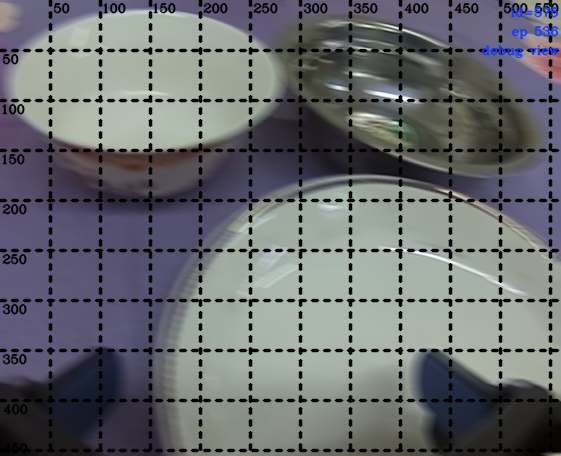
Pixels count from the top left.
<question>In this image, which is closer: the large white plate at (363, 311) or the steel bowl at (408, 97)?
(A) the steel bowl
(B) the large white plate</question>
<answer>(B)</answer>
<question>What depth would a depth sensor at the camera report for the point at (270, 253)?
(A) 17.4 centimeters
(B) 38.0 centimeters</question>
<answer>(A)</answer>
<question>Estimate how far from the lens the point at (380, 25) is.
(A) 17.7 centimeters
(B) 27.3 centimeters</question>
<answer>(B)</answer>
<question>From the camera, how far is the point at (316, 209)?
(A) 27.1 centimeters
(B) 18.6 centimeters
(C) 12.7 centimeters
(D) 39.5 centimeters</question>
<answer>(B)</answer>
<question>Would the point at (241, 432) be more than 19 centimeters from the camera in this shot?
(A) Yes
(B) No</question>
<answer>(B)</answer>
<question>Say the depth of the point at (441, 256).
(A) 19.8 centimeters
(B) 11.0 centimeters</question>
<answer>(A)</answer>
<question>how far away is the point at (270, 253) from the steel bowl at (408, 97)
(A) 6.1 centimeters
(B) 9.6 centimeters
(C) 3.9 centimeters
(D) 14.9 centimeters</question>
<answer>(D)</answer>
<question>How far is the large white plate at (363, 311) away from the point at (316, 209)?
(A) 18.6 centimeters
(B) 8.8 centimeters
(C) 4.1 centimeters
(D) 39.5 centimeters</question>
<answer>(C)</answer>
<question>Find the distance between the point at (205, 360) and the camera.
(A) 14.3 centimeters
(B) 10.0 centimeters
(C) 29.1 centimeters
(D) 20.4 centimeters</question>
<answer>(A)</answer>
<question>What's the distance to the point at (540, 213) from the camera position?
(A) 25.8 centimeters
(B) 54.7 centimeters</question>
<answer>(A)</answer>
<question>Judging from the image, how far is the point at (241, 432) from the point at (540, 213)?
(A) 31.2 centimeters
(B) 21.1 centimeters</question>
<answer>(B)</answer>
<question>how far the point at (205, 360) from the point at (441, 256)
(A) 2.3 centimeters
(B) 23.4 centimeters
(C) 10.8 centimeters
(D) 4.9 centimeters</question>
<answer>(C)</answer>
